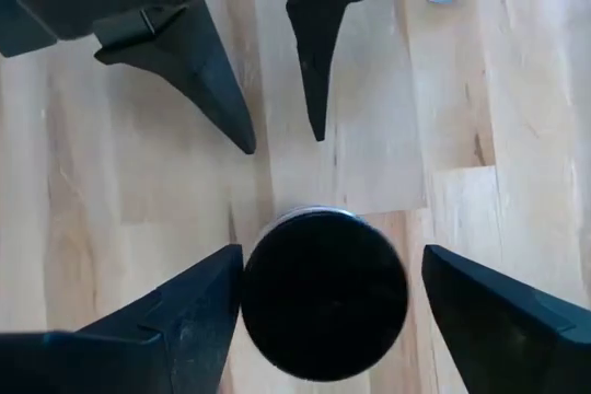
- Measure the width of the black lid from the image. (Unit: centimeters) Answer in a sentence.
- The black lid is roughly 5.3 centimetres across.
